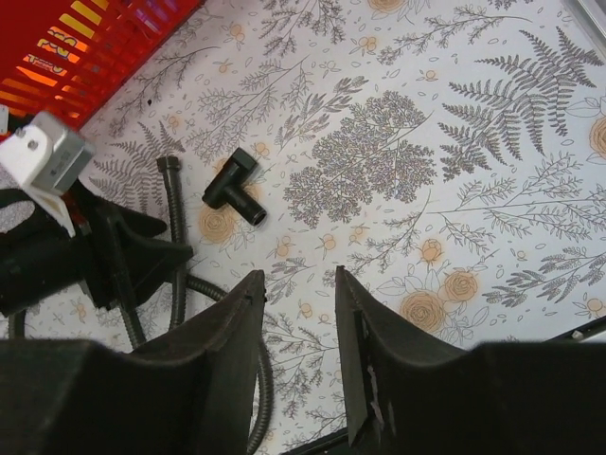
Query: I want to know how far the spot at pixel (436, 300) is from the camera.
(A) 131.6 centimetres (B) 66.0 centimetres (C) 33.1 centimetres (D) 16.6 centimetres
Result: C
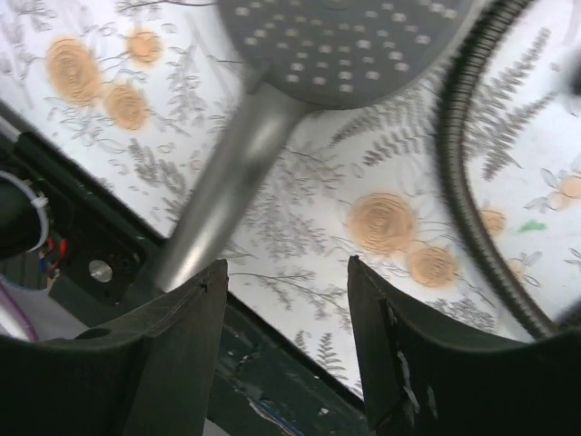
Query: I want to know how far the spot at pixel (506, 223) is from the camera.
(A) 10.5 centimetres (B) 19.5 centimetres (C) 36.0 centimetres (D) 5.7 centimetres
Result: B
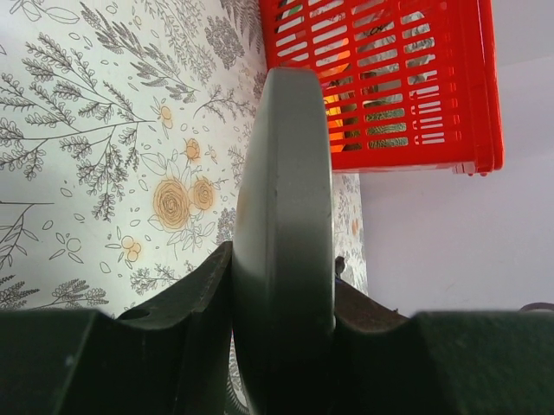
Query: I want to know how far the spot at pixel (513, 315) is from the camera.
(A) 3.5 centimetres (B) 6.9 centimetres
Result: A
